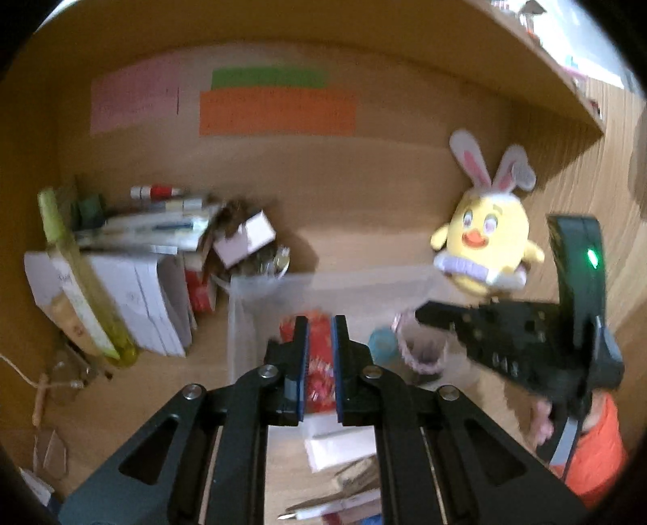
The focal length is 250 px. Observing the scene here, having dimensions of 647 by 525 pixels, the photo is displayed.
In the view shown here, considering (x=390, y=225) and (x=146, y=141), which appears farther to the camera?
(x=390, y=225)

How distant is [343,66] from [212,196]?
0.25 m

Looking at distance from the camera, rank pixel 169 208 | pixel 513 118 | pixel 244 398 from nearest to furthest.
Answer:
pixel 244 398 < pixel 169 208 < pixel 513 118

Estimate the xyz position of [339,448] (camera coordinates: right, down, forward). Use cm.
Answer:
(1.5, 17.0, 17.6)

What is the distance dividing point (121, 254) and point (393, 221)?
0.40 meters

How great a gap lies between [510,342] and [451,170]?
0.36 metres

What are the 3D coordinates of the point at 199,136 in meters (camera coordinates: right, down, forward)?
(-0.159, -0.160, 0.263)

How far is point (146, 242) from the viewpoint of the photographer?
19.5cm

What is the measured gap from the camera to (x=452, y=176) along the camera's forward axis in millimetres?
385

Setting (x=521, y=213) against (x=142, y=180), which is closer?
(x=142, y=180)

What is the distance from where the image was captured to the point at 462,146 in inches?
12.99

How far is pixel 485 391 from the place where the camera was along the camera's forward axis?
0.747 ft

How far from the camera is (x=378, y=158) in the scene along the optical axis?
1.119 ft

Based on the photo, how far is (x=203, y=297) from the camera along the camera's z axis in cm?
27.6

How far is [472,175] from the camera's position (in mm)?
359

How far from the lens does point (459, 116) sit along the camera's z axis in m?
0.32

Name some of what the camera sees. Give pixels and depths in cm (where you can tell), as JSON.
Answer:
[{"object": "small cardboard box", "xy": [247, 238], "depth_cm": 28.4}, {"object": "pink-rimmed cup", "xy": [421, 347]}, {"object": "tall yellow-green bottle", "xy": [81, 283]}, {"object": "bin", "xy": [324, 283], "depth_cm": 28.2}, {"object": "red packet", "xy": [286, 329], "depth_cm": 26.3}, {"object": "shelf", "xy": [566, 81]}]

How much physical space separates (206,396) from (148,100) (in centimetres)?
34.5
